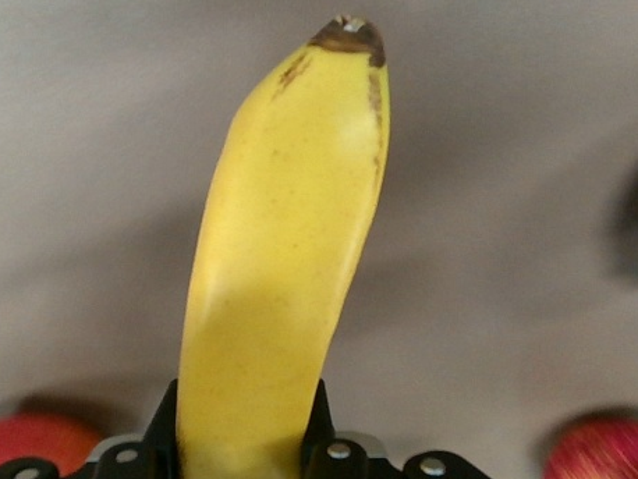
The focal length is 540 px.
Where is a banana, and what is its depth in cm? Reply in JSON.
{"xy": [297, 180], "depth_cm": 10.7}
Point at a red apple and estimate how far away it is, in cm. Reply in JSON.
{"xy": [56, 437], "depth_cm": 21.1}
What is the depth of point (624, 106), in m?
0.170
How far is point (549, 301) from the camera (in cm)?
20.8
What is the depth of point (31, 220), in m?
0.189
